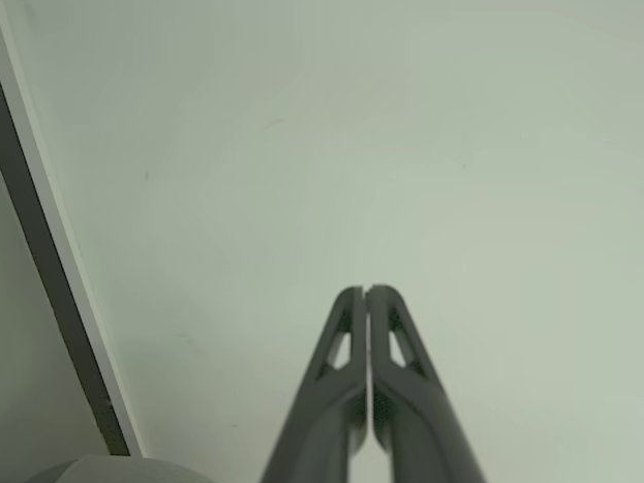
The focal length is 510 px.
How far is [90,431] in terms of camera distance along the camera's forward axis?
36.62 inches

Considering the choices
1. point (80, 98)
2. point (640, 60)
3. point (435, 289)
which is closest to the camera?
point (640, 60)

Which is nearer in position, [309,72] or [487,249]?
[309,72]

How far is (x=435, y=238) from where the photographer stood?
2.291 feet

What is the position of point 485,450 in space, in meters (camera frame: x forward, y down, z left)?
(0.892, 0.385, -0.301)

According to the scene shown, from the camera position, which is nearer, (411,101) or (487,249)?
(411,101)

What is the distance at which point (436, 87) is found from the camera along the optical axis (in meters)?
0.603

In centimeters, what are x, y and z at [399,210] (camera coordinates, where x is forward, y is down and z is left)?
(68.3, -4.2, -10.7)

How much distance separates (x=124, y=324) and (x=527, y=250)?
25.05 inches

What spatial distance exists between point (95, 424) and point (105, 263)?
14.47 inches

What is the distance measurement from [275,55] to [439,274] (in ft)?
1.216

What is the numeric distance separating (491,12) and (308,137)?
256 millimetres

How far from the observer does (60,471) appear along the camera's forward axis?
2.232 ft

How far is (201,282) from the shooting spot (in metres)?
0.774

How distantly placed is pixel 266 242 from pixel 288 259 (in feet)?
0.134

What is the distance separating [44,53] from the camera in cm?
63.0

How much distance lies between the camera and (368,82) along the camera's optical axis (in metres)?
0.607

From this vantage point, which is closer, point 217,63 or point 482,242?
point 217,63

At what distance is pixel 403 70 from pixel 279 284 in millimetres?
352

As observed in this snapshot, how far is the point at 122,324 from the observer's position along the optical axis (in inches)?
32.72

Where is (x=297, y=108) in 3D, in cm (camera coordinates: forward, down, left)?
(63.0, -16.4, 2.9)

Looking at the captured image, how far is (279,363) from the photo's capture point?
33.02 inches

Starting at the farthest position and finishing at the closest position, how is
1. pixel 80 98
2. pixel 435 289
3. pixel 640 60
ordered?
pixel 435 289, pixel 80 98, pixel 640 60
